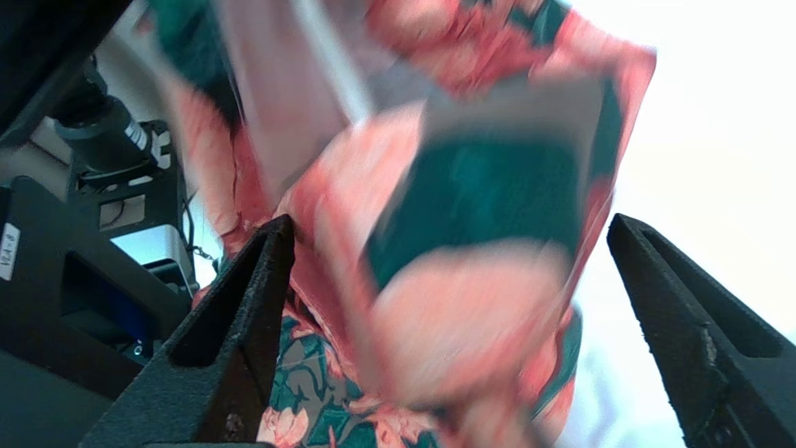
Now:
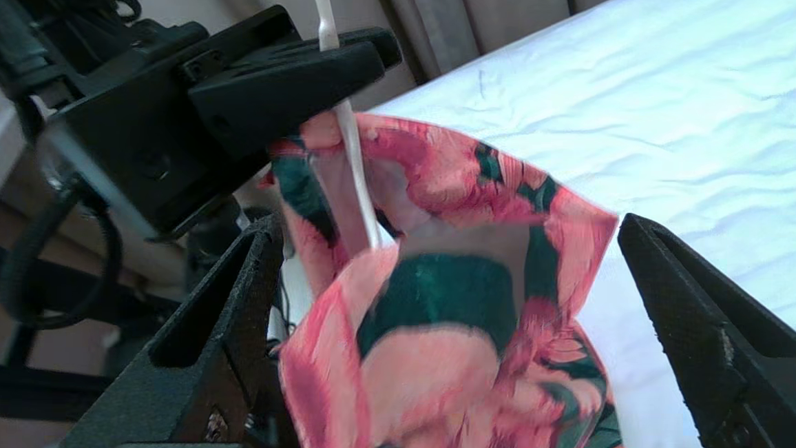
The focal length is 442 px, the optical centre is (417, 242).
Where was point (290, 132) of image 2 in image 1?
out of view
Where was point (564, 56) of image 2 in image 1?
out of view
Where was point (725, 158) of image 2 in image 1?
[661, 45]
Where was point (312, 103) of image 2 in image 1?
out of view
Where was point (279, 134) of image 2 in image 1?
out of view
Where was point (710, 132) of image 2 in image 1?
[647, 19]
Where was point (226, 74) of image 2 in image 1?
out of view
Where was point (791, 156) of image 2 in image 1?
[729, 40]
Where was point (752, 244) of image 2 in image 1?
[683, 132]
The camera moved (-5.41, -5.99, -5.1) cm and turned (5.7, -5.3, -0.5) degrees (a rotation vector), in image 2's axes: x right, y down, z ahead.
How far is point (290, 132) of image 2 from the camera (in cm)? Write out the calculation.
In image 1: out of view, so can't triangulate
Depth ≈ 16.0 cm
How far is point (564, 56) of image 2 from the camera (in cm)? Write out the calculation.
In image 1: out of view, so can't triangulate
Depth ≈ 67.6 cm
